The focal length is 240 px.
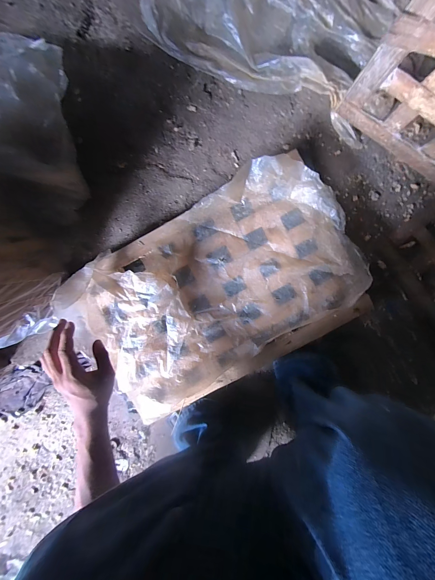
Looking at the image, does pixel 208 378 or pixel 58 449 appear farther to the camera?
pixel 58 449

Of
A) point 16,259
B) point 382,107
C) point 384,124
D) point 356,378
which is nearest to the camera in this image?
point 384,124

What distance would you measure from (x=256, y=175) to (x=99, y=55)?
0.40 metres

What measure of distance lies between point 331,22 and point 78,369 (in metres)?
0.75

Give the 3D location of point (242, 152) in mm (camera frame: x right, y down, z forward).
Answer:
(51, -284, 487)

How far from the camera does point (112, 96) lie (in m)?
0.47

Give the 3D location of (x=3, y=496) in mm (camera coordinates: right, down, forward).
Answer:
(-533, 515, 589)

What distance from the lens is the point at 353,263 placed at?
464 mm

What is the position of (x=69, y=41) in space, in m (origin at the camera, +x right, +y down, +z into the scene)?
(-0.291, -0.487, 0.463)

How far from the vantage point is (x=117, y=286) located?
481mm

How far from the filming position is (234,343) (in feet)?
1.64

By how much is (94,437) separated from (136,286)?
0.27 metres

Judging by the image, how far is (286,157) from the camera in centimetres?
41.7

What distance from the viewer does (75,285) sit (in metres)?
0.42

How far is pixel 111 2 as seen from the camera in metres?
0.46

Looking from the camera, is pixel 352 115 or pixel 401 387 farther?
pixel 401 387

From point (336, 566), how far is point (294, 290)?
397mm

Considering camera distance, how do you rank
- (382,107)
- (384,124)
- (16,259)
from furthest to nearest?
(382,107) → (16,259) → (384,124)

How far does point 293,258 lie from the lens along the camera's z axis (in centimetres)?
47.3

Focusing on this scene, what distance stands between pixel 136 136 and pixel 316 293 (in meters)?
0.48

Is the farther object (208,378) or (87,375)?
(208,378)

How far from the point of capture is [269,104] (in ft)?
1.56

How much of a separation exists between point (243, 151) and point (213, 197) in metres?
0.14
